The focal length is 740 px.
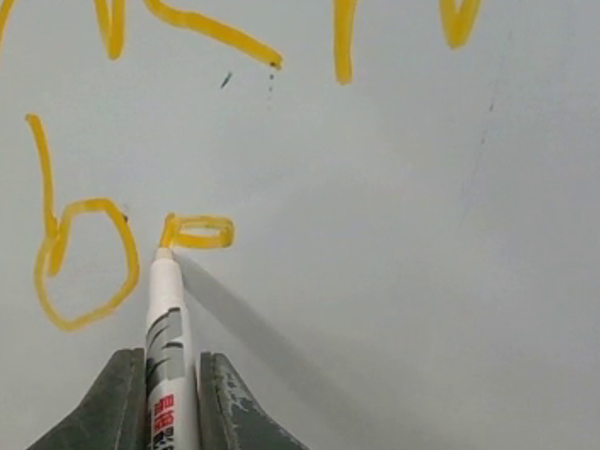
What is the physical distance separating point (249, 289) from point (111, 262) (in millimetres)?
36

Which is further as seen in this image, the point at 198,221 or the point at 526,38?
the point at 198,221

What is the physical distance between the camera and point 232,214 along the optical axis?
0.172 metres

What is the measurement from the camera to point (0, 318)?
0.198m

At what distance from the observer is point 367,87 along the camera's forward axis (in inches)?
6.10

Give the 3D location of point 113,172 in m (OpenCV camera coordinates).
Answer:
(-0.045, -0.013, 0.172)

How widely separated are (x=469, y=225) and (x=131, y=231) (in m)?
0.079

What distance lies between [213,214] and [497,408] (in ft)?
0.269

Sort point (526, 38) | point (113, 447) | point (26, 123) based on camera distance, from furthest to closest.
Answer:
point (26, 123) > point (526, 38) > point (113, 447)

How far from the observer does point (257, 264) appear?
0.177 meters

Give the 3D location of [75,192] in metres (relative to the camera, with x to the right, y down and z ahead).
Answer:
(-0.056, -0.008, 0.177)

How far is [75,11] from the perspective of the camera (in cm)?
15.7

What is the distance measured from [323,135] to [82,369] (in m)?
0.097

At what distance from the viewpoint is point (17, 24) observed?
6.29 inches

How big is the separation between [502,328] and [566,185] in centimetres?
3.6

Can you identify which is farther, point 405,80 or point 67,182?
point 67,182

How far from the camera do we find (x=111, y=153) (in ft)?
0.559

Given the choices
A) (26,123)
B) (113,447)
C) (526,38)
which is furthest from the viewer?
(26,123)

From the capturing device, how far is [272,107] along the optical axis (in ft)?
0.524

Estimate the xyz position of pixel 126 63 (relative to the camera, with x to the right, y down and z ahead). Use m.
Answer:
(-0.039, -0.036, 0.160)

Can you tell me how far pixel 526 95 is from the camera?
0.497ft

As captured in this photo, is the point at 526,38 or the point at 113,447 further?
the point at 526,38

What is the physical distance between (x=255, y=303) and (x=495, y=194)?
61mm
